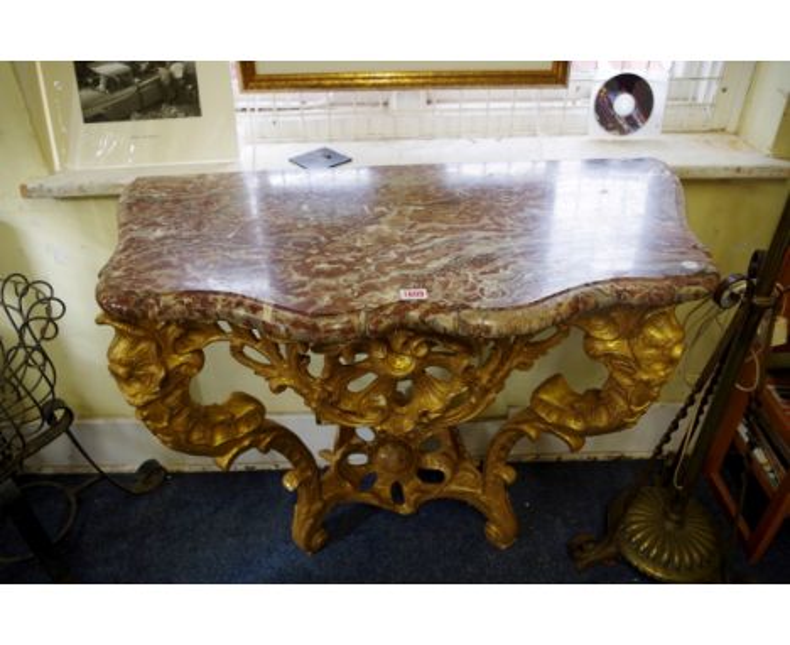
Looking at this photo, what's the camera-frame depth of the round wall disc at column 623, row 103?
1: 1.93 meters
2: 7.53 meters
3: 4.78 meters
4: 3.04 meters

1

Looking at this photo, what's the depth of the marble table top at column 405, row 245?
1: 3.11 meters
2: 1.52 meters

2

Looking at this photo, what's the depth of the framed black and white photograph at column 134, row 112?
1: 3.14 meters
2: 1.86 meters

2

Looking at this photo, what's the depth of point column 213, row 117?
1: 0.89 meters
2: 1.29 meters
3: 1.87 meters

3

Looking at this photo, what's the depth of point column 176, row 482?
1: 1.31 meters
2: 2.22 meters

2

